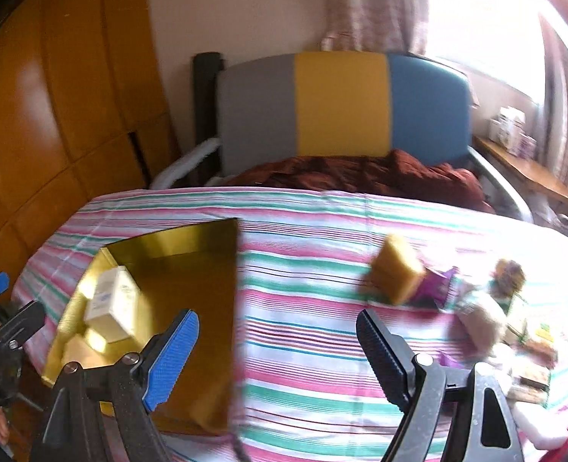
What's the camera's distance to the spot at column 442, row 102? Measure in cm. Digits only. 68.0
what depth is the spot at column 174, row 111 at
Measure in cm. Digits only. 120.4
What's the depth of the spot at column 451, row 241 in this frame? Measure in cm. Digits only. 32.2
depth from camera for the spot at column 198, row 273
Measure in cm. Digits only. 31.7
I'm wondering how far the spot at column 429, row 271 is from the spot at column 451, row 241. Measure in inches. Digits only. 6.0
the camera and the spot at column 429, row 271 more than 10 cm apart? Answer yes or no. Yes.
